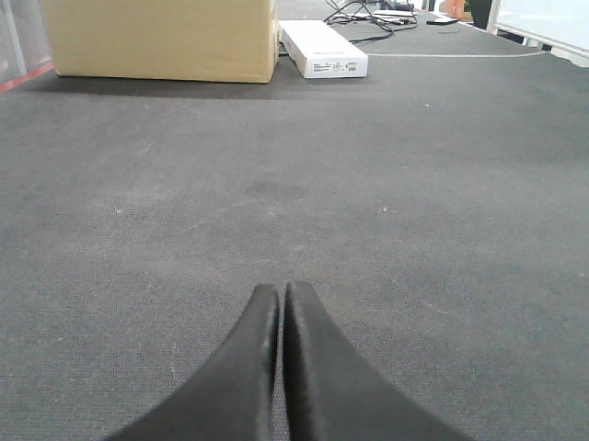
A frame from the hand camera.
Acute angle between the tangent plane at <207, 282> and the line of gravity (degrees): 90
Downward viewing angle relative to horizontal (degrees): 31
